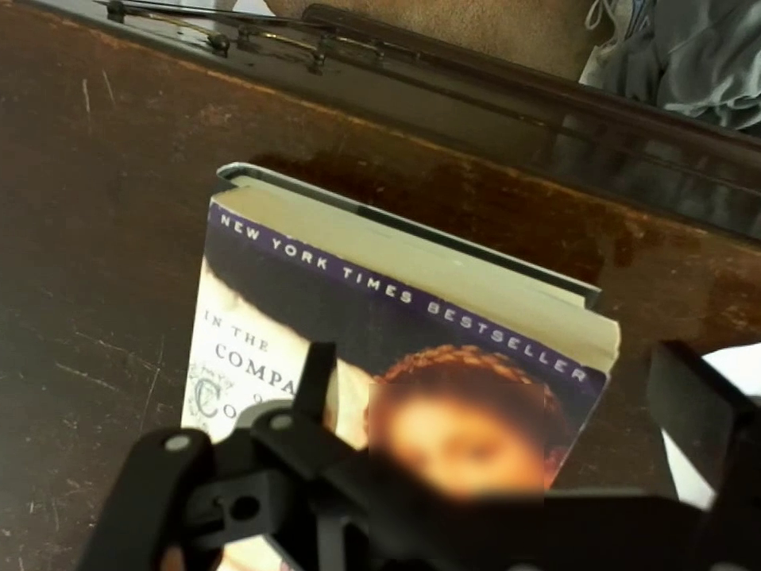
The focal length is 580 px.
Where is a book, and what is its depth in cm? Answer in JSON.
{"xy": [469, 334], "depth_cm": 16.8}
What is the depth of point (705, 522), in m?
0.078
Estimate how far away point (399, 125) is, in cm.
20.8
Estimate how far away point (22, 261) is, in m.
0.287
